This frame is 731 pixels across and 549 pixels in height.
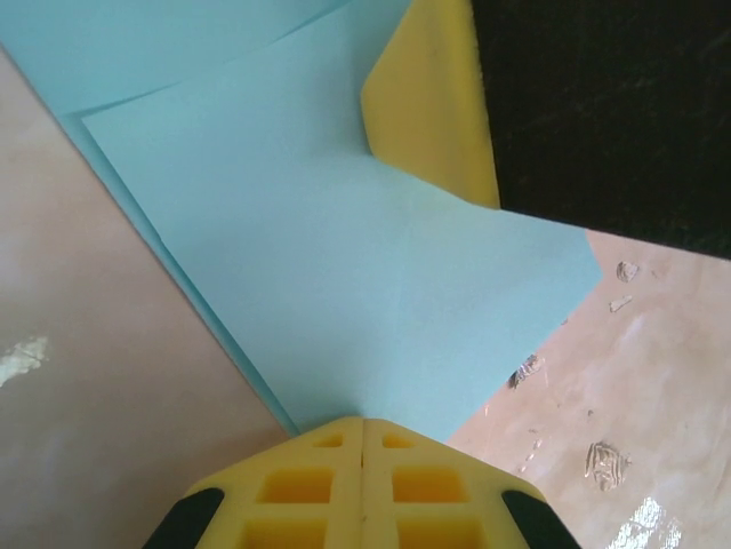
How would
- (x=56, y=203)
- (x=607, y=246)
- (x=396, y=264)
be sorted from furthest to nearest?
(x=607, y=246) → (x=396, y=264) → (x=56, y=203)

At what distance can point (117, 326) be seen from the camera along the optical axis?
76mm

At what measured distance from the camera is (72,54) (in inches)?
2.89

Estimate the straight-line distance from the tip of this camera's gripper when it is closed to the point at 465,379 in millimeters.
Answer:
30

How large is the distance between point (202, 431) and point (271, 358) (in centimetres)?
1.8

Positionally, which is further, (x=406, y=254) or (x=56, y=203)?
(x=406, y=254)

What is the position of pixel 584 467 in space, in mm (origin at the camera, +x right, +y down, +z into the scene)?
(64, 53, 125)

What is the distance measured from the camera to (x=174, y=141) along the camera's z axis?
0.262 feet

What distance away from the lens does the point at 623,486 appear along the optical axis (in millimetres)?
133

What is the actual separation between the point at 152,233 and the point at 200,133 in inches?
0.80

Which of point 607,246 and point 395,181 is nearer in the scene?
point 395,181

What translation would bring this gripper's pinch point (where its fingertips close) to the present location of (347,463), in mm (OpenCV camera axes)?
(-2, -5, -22)

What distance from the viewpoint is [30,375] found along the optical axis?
0.070m

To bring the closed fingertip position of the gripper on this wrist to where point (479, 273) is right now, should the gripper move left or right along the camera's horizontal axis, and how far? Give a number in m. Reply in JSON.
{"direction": "right", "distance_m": 0.029}

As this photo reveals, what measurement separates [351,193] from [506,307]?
50 mm

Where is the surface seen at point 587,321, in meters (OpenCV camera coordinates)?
(0.065, 0.012, 0.126)

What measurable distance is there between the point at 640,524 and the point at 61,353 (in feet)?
0.529

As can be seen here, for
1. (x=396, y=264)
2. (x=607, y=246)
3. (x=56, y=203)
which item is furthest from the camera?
(x=607, y=246)

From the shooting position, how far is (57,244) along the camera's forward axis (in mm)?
72

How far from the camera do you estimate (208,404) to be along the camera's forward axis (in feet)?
0.270

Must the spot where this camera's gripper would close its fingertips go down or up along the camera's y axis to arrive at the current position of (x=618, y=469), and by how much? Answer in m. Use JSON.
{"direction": "down", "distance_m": 0.022}

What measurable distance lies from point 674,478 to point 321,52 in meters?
0.164

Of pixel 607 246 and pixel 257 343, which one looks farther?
pixel 607 246

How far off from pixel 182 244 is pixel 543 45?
64mm

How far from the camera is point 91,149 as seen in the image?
7.4 centimetres

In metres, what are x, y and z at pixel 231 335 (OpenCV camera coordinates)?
(-0.024, 0.011, 0.084)

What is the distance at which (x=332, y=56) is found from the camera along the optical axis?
0.093 m
